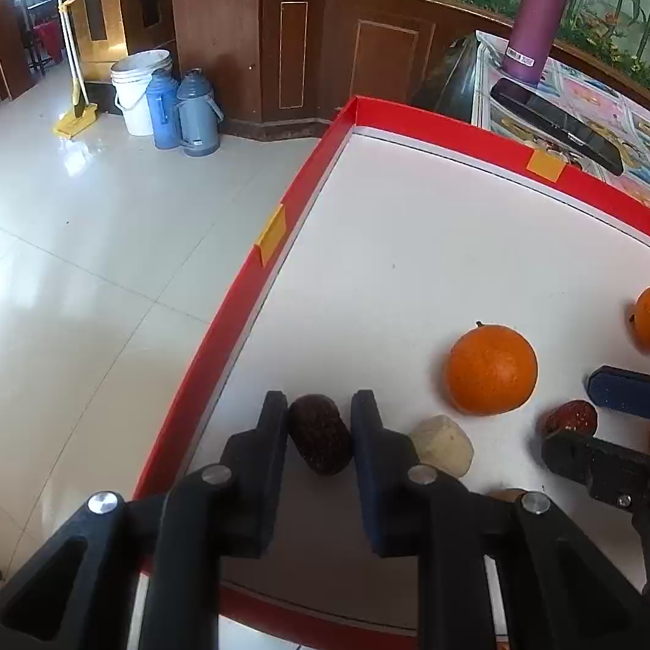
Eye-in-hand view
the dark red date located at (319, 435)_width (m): 0.017
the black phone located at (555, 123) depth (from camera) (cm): 30.2
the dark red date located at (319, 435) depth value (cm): 10.7
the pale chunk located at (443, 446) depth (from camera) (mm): 100
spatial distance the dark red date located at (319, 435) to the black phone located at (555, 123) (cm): 39.0
